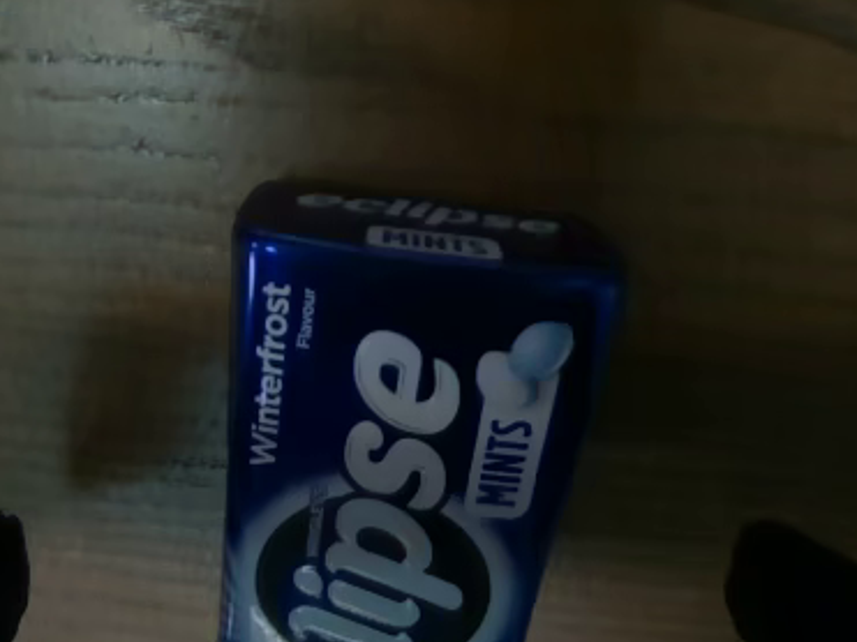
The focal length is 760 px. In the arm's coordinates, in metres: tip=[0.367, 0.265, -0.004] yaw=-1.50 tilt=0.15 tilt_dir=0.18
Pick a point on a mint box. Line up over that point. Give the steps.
Mint box: pixel (412, 467)
Going straight down, the gripper lands at: (386, 518)
Error right in the picture ≈ 0.003 m
Error up in the picture ≈ 0.018 m
Picture right, in the arm's axes = (cos(yaw), sin(yaw)) = (cos(-1.50), sin(-1.50)) = (0.071, -0.997)
Picture up, in the arm's axes = (-sin(yaw), cos(yaw)) = (0.997, 0.071)
Move = error right × picture right + error up × picture up = 0.003 × (0.071, -0.997) + 0.018 × (0.997, 0.071) = (0.018, -0.002) m
New position = tip + move = (0.367, 0.265) + (0.018, -0.002) = (0.385, 0.263) m
Distance to move = √(0.018² + (-0.002)²) = 0.018 m
Already lined up (within 0.02 m)? 0.018 < 0.02, so yes
